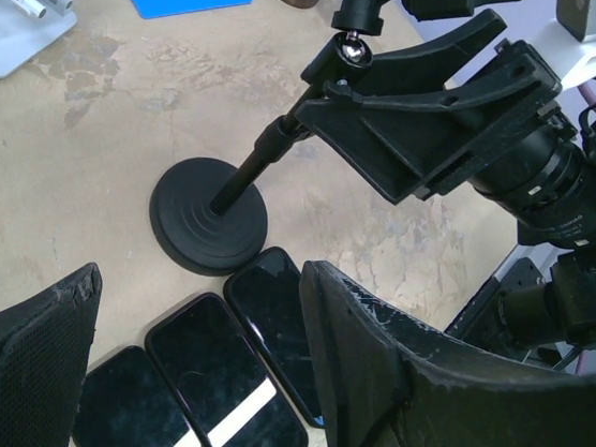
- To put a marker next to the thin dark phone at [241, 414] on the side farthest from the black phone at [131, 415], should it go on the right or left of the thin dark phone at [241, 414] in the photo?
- Right
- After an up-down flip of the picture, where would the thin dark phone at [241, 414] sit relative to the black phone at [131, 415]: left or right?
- Right
